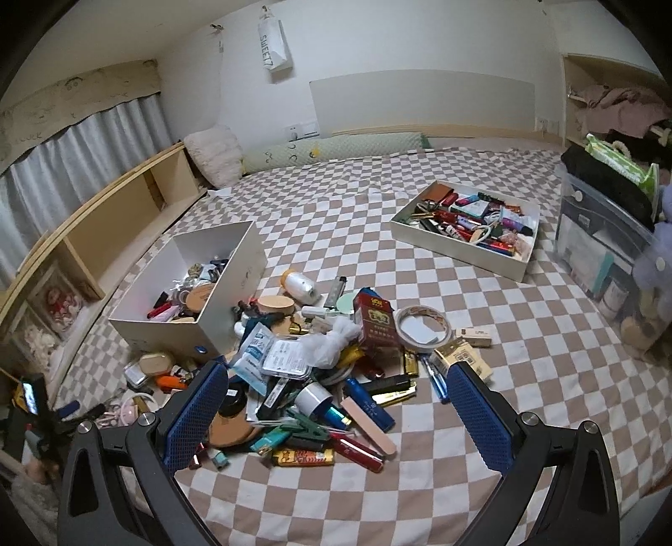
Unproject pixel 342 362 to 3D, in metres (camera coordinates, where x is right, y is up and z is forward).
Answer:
(0.005, -0.097, 0.336)

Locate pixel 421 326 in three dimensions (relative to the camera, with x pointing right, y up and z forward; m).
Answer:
(0.127, -0.057, 0.381)

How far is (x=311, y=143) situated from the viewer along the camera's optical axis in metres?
1.107

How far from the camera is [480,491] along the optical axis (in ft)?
0.615

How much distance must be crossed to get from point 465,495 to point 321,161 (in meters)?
1.262

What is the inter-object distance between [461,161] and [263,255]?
2.732 feet

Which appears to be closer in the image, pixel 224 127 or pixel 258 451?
pixel 258 451

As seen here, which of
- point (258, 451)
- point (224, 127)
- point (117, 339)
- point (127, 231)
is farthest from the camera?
point (224, 127)

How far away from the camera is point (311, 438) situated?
274mm

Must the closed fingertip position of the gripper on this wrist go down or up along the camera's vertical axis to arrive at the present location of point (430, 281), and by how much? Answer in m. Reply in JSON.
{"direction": "up", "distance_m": 0.051}

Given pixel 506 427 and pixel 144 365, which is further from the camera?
pixel 144 365

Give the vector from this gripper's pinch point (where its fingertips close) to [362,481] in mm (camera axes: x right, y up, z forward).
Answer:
(26, -184, 107)

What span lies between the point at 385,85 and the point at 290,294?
3.609 ft

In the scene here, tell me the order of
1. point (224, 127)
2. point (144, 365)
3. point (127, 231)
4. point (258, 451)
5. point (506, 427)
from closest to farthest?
point (506, 427) < point (258, 451) < point (144, 365) < point (127, 231) < point (224, 127)

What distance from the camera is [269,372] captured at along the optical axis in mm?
321

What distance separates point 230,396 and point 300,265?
1.093 ft

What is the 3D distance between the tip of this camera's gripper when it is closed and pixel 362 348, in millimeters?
209

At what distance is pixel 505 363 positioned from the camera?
0.303 metres

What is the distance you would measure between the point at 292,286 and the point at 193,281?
25.1cm

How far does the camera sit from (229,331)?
1.364 ft

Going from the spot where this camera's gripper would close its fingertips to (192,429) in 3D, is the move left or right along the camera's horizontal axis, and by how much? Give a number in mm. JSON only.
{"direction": "left", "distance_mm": 55}

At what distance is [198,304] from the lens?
1.467 feet

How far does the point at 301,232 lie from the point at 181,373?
45.8 centimetres

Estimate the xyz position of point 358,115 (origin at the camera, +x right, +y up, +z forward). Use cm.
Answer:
(9.9, 84.4, 105.2)

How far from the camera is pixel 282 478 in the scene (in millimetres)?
251

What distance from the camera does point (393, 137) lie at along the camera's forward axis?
1028 mm

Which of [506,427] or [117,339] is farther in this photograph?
[117,339]
